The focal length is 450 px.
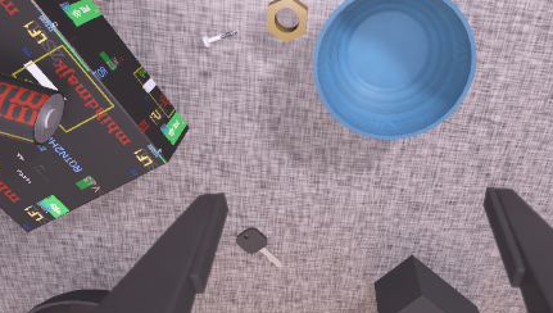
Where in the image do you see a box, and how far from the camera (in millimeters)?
[34,42], 275 millimeters

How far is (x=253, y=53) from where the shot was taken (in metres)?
0.316

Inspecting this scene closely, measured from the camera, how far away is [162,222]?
0.401 meters

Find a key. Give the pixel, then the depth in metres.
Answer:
(255,244), 0.400 metres

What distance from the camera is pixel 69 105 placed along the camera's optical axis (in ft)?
0.961

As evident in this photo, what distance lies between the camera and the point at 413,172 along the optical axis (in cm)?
35.1

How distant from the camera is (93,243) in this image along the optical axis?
41.9cm

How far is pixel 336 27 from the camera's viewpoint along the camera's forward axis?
0.282 m

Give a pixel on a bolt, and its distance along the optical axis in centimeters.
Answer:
[218, 37], 30.8 centimeters

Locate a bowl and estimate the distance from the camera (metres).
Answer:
[394,60], 0.302 metres

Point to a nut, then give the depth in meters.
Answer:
(281, 30), 0.295 meters

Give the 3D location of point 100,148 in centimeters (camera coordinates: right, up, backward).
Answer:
(-10.8, 0.7, -30.6)

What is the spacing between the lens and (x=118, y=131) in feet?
0.980

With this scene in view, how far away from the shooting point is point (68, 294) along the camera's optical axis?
41.1cm
